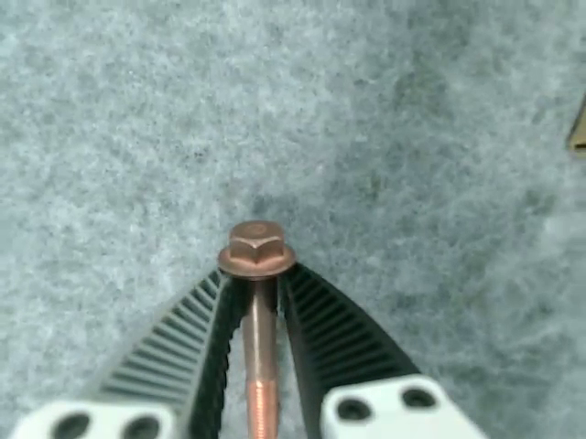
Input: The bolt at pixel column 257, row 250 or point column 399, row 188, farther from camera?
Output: point column 399, row 188
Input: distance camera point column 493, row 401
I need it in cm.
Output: 14.0cm
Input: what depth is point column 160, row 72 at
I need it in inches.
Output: 5.1in
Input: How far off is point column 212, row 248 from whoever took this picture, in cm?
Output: 13.4cm
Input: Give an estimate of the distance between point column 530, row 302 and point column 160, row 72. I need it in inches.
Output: 5.6in
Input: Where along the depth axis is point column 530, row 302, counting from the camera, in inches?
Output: 5.5in
